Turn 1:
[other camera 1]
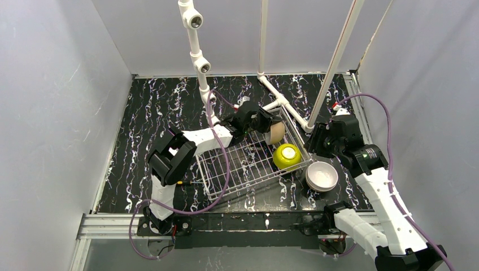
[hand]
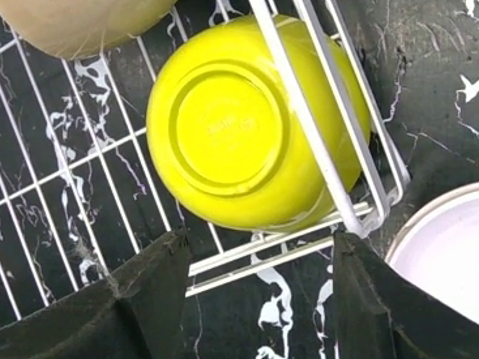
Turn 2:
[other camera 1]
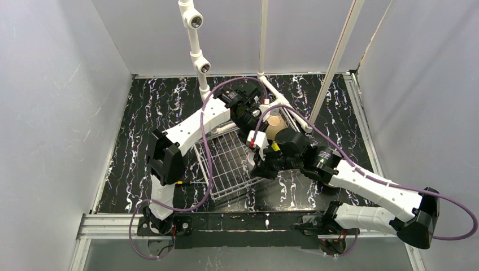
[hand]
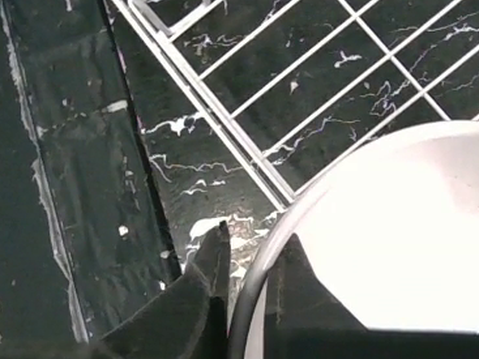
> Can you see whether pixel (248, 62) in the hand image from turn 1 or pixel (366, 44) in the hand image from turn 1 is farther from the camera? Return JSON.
{"estimate": "pixel (366, 44) in the hand image from turn 1"}
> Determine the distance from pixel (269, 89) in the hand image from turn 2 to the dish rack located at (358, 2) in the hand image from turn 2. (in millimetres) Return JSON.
{"estimate_mm": 74}
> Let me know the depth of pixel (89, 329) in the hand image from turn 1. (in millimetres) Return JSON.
{"estimate_mm": 83}
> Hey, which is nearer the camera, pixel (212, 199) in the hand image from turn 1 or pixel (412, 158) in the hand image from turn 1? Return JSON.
{"estimate": "pixel (212, 199) in the hand image from turn 1"}
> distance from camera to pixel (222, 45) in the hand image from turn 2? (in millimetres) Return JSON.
{"estimate_mm": 346}
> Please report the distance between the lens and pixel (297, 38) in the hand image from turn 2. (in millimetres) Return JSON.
{"estimate_mm": 337}
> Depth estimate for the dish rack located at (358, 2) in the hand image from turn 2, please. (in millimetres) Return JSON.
{"estimate_mm": 330}
